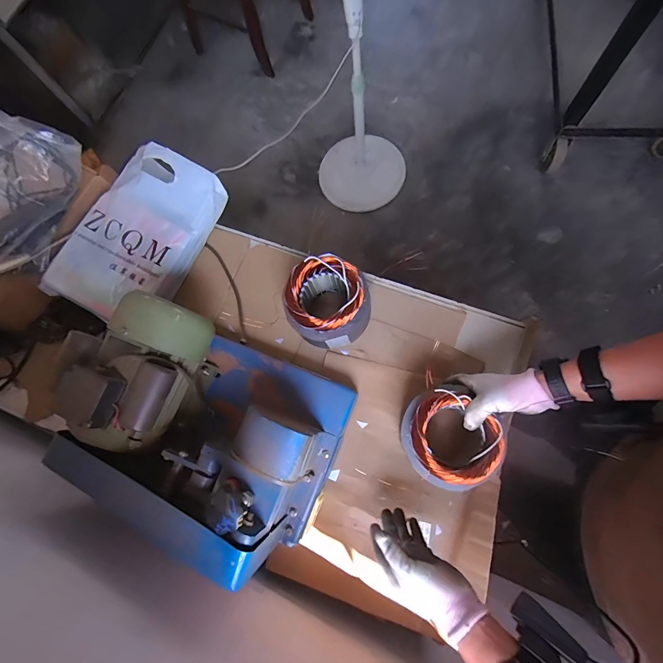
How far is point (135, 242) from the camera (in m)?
0.658
